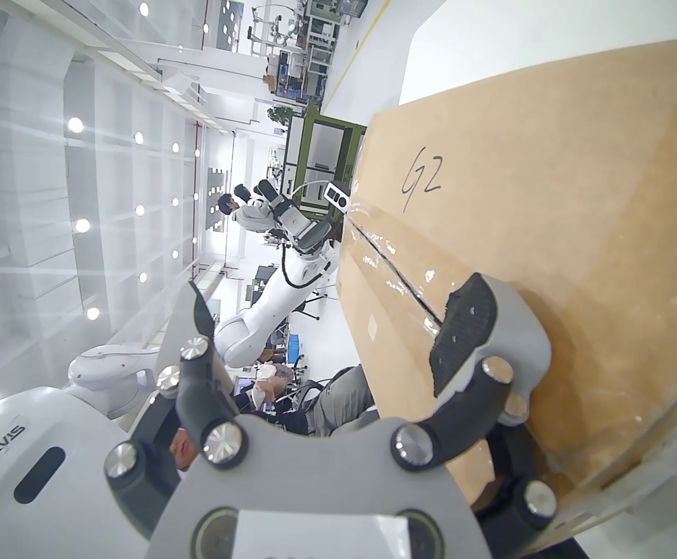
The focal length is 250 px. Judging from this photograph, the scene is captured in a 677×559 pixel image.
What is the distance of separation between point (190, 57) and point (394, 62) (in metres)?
5.418

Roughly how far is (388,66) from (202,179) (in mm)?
5851

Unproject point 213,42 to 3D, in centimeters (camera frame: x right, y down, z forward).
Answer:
(-249.7, -524.0, 545.4)

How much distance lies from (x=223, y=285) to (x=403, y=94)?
21.306ft

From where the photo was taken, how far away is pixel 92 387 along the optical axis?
432 mm

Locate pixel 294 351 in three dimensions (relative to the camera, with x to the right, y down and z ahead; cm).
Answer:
(-56.3, 146.5, 467.5)

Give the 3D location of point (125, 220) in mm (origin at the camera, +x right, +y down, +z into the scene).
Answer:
(-3843, -1003, 4826)

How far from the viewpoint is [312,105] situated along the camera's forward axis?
4.832 feet

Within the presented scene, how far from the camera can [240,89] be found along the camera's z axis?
18.806ft

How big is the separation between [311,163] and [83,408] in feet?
5.983

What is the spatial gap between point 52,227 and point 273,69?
5379mm

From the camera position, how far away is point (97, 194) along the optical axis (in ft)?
13.590

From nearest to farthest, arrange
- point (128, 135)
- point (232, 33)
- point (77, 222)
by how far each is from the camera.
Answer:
point (77, 222) → point (128, 135) → point (232, 33)

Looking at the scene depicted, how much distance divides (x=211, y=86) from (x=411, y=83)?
6.966 m

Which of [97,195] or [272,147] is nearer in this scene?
[97,195]

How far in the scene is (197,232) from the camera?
22.321 ft

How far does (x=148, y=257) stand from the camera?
18.154 ft

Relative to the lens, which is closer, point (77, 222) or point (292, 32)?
point (77, 222)

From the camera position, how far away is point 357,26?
143.25 inches

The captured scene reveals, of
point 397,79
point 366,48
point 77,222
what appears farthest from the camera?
point 77,222

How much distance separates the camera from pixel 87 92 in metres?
3.665

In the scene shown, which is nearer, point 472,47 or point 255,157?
point 472,47

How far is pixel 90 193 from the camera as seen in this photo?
4.039 metres
